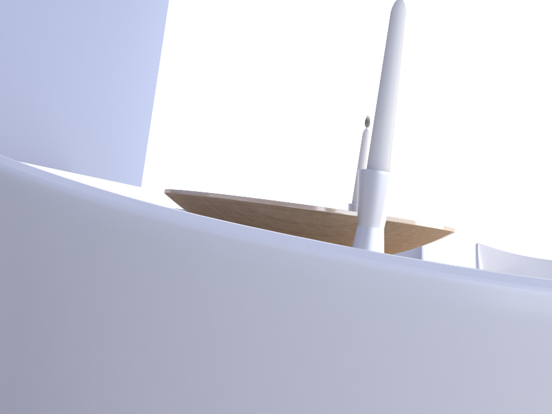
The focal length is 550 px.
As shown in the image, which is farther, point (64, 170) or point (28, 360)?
point (64, 170)

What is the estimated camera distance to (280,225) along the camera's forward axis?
76 centimetres

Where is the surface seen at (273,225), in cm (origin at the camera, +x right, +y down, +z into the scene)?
(0, 3, 76)

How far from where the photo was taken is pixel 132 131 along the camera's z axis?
3.38 m

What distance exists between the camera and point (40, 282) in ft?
0.64

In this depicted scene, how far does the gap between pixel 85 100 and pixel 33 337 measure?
2.75 m

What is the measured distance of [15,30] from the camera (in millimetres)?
2124

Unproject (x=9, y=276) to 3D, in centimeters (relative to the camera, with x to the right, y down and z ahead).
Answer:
(-10, 3, 20)

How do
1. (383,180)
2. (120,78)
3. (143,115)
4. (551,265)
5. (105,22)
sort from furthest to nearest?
(143,115), (120,78), (105,22), (551,265), (383,180)

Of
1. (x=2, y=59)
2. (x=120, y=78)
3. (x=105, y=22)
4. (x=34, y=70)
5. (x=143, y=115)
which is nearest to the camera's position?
(x=2, y=59)

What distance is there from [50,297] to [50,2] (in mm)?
2476

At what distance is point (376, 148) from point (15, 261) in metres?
0.42

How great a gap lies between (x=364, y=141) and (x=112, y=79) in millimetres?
2080

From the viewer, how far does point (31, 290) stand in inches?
7.8

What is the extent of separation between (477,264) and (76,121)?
1.99 meters

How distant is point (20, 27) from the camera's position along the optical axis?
2.15 m

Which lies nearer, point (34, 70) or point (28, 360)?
point (28, 360)

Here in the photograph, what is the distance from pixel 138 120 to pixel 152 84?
0.99 ft

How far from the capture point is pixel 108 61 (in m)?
2.93

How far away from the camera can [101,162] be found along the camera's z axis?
9.90 ft

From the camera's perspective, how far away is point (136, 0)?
317 centimetres

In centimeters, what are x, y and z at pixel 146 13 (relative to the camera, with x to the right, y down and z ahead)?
(-79, -118, 334)

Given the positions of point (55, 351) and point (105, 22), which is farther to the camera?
point (105, 22)
